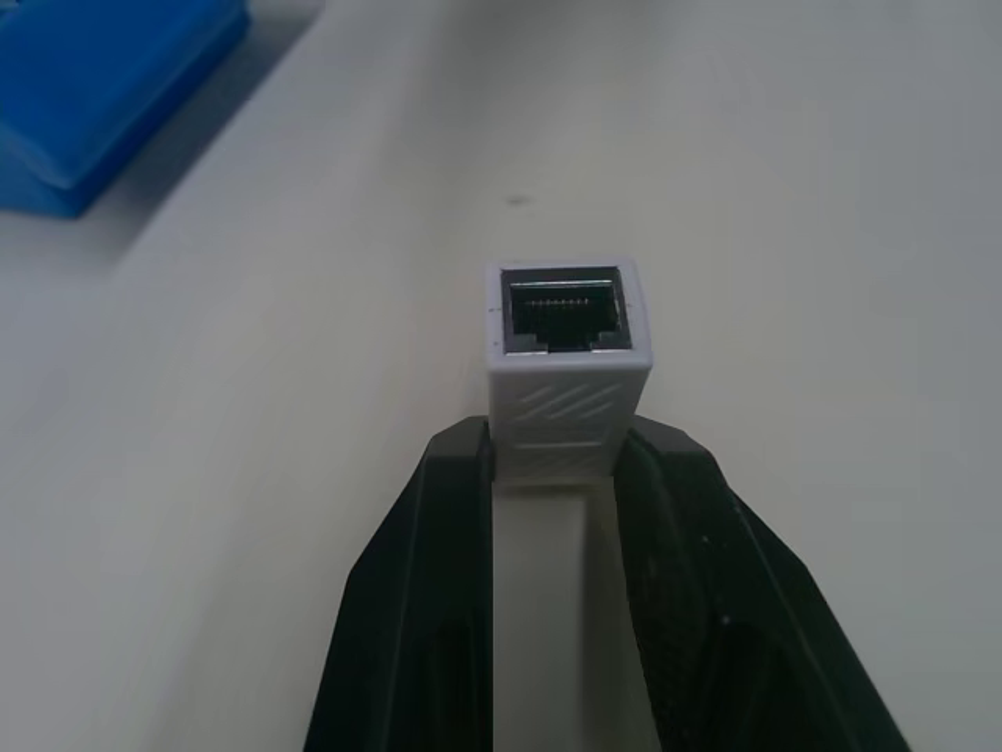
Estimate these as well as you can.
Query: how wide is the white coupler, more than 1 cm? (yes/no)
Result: yes
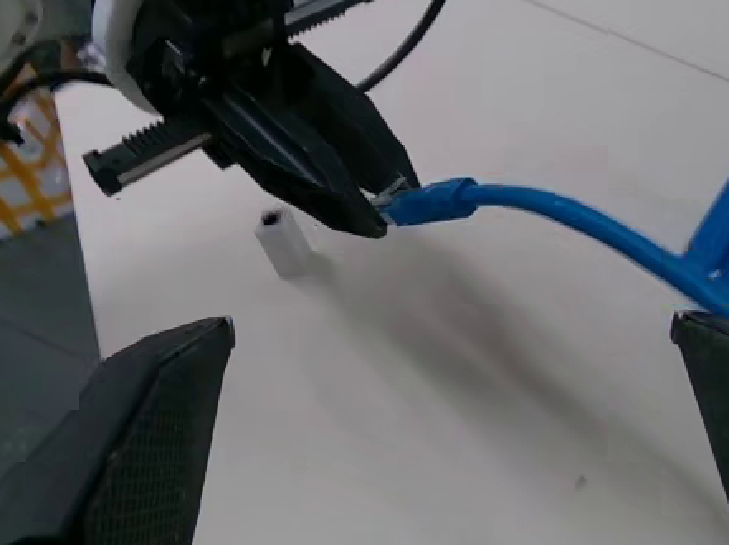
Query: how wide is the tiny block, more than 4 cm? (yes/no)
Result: no
